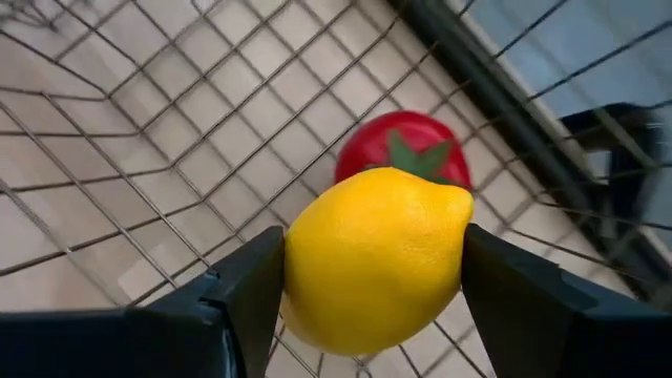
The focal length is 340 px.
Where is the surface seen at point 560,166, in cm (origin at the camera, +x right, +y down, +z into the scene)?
(14.2, -1.4, 21.4)

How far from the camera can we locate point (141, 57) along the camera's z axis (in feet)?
0.697

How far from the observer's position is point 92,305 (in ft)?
0.679

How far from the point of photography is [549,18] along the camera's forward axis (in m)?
0.228

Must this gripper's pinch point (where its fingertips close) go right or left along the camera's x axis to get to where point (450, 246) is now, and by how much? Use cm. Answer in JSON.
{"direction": "right", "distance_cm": 2.1}

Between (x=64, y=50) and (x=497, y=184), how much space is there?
287 mm

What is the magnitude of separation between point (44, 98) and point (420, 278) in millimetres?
247

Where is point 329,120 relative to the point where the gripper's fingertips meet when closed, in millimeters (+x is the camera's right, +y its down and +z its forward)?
(-15, -63, 110)

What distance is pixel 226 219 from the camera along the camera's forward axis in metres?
0.213

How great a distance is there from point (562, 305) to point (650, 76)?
0.262 m

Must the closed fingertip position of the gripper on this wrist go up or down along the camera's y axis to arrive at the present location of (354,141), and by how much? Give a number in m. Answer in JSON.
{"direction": "up", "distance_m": 0.043}

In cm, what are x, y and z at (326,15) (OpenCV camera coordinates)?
(-0.7, -11.3, 22.1)

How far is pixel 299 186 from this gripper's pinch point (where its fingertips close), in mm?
115

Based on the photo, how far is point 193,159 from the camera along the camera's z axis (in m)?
0.213

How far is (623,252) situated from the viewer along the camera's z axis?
0.214 m

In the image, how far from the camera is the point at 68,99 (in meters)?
0.209

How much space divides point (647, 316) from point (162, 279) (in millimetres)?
224

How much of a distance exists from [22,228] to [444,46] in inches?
11.16

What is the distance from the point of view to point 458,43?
0.214 m

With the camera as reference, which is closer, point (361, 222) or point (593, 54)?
point (361, 222)

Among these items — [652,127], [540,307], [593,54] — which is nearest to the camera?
[540,307]

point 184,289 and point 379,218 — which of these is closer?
point 184,289

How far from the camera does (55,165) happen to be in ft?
0.681

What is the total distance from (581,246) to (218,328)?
9.80 inches

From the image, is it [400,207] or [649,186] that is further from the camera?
[649,186]

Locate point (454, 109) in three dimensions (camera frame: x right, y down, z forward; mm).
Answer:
(78, -52, 223)

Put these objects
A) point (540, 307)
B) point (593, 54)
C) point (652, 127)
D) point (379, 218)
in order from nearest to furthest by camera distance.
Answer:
point (540, 307) < point (379, 218) < point (652, 127) < point (593, 54)
